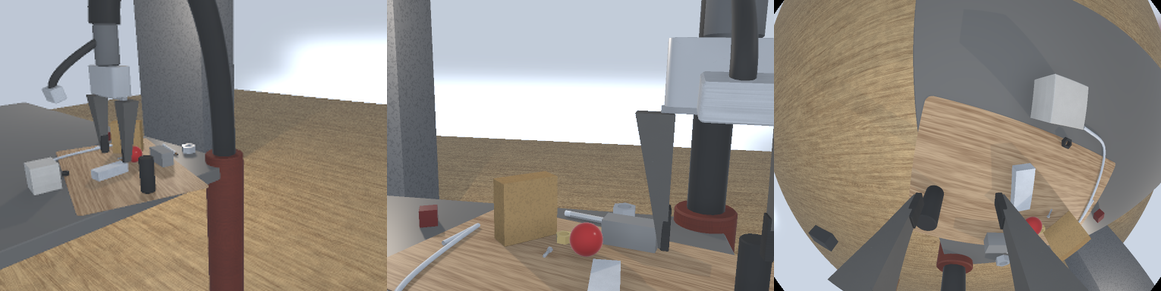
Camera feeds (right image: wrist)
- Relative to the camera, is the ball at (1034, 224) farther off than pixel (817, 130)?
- No.
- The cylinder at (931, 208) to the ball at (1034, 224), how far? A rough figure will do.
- 0.18 m.
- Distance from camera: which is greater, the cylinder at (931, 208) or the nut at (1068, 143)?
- The nut.
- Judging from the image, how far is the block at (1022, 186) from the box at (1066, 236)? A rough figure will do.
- 0.17 m.
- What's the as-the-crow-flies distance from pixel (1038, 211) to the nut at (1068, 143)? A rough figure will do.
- 0.14 m.
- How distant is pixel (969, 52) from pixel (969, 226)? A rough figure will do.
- 0.28 m.
